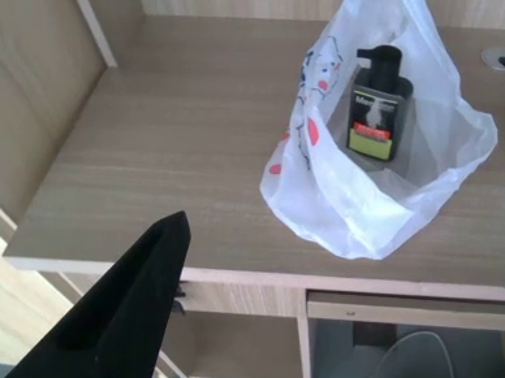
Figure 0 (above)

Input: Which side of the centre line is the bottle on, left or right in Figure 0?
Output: Right
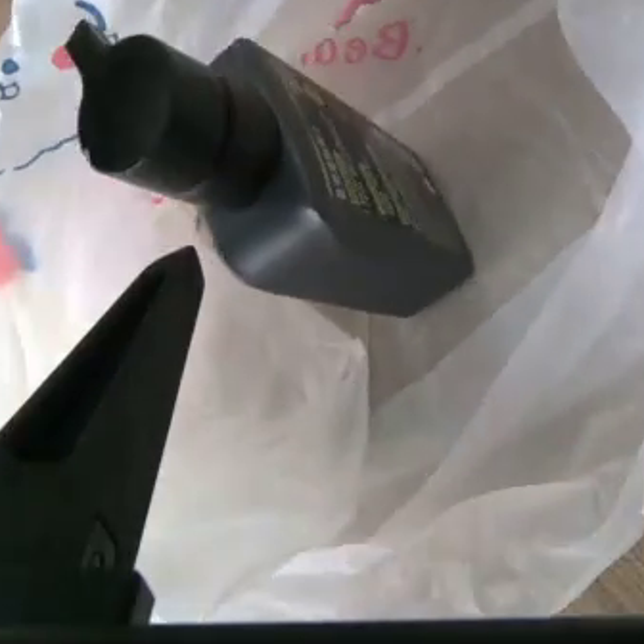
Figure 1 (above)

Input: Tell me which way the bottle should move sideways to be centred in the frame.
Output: Right
